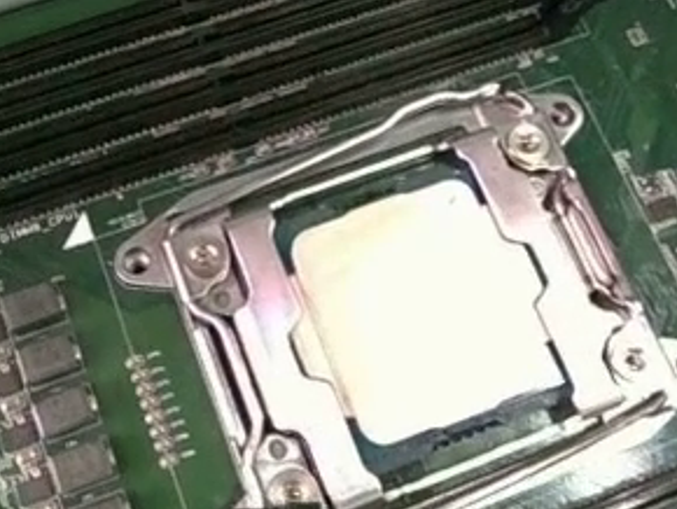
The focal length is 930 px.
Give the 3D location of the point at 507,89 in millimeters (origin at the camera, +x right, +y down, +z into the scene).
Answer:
(35, -35, 200)

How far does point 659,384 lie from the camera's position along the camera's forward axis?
18.4cm

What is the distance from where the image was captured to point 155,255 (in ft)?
0.59

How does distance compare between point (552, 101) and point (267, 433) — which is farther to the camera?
point (552, 101)

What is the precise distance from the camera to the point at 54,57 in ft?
0.61

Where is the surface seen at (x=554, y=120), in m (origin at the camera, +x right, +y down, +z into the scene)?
(0.045, -0.029, 0.202)

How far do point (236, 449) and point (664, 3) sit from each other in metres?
0.14

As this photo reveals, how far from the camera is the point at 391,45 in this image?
19.8 centimetres

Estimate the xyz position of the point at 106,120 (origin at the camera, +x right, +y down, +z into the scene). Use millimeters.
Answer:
(-47, -27, 184)

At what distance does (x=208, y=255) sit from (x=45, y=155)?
4.0 cm

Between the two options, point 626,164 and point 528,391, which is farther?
point 626,164

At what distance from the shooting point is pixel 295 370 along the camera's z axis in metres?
0.17

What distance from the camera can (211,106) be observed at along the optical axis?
0.19m

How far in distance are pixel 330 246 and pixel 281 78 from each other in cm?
3.9

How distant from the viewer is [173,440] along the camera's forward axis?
173mm

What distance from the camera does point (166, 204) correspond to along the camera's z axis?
184 millimetres

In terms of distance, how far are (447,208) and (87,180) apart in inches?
2.80

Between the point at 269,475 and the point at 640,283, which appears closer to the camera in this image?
the point at 269,475

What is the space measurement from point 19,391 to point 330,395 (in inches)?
2.28

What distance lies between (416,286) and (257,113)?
0.05 meters

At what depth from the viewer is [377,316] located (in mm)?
176
